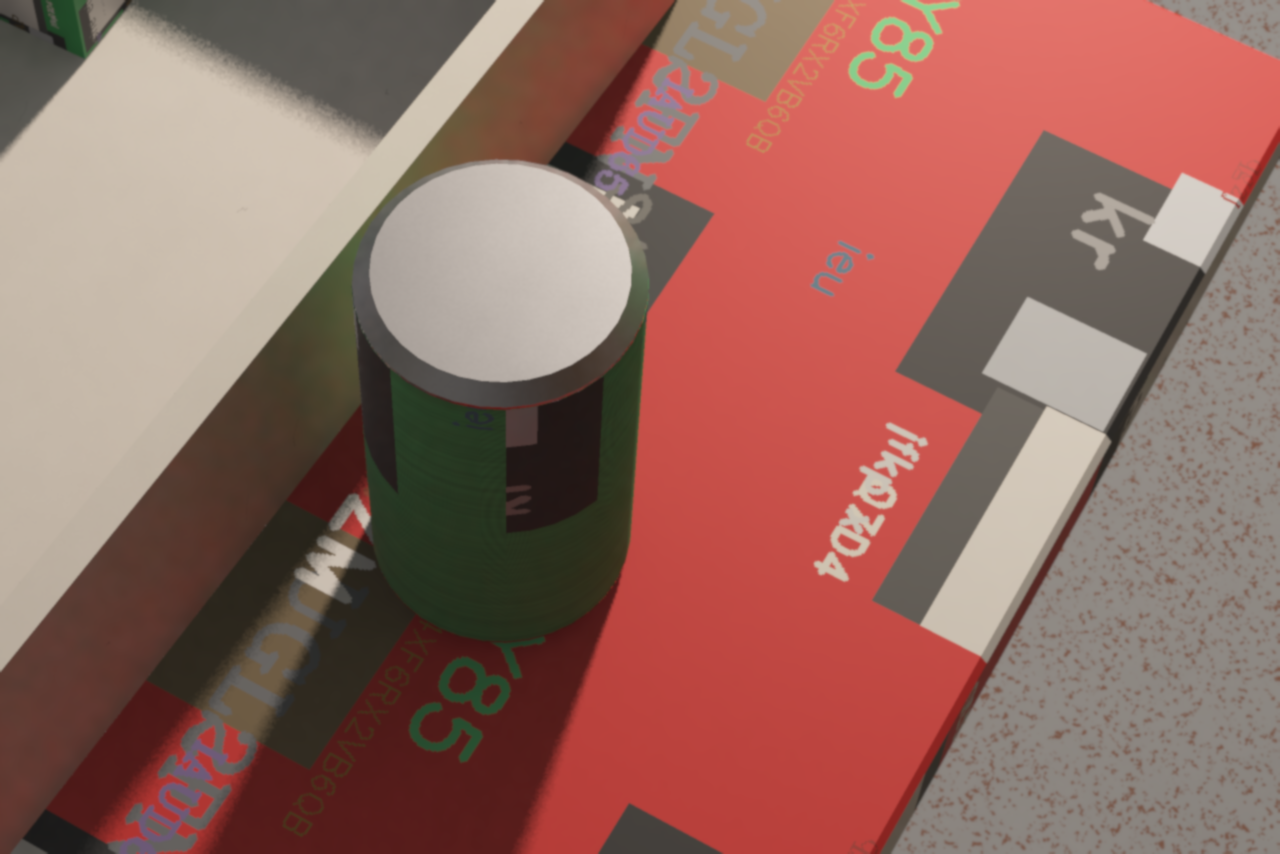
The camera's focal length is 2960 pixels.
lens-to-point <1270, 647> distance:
153.3 centimetres
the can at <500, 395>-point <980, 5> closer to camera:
the can at <500, 395>
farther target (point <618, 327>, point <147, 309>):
point <147, 309>
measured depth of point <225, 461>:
71.1 centimetres
